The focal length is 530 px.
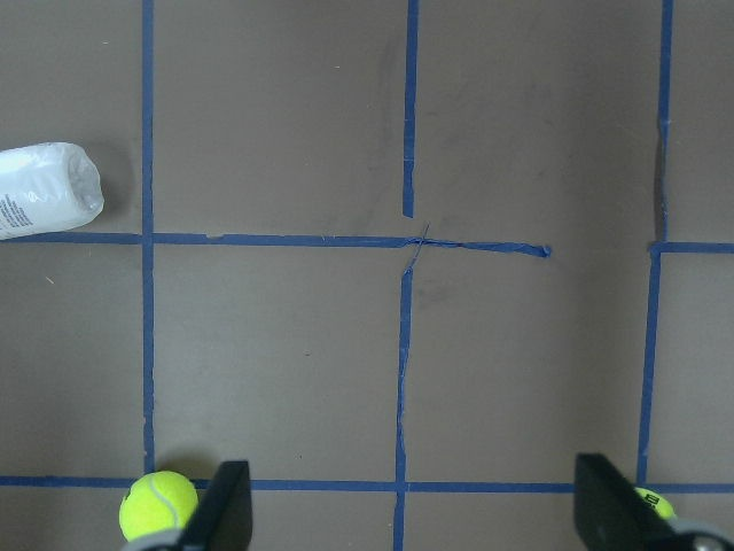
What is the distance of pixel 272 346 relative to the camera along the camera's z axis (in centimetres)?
50.7

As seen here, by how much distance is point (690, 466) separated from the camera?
1.704 feet

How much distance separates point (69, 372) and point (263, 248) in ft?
0.722

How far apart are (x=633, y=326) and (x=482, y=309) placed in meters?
0.147

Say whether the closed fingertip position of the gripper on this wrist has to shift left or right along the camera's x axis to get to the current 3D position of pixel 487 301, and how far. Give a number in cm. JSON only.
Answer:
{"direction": "right", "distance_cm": 10.1}

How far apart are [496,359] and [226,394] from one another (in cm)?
26.0

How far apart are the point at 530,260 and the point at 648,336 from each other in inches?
5.41

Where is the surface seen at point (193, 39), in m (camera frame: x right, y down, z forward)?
(-0.160, -0.218, 0.487)

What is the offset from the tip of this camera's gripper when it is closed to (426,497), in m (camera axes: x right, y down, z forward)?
(0.044, 0.157, 0.358)

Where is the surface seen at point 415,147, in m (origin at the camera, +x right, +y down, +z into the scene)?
(0.044, -0.121, 0.496)

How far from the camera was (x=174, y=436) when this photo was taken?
0.511 metres

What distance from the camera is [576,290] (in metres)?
0.507

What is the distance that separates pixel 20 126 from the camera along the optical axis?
49.1 cm

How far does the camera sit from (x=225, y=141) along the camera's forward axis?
19.42 inches

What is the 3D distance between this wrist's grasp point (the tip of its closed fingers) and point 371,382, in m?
0.353

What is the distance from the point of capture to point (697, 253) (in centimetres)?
50.6

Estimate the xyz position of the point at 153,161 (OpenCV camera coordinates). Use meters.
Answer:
(-0.200, -0.108, 0.494)

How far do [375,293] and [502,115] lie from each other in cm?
20.4

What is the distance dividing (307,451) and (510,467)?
0.649 feet

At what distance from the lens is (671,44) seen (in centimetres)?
49.2

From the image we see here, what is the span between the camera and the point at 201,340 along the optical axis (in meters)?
0.505

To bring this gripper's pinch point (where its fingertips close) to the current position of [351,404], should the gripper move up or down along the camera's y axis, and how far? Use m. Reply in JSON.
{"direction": "down", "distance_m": 0.064}
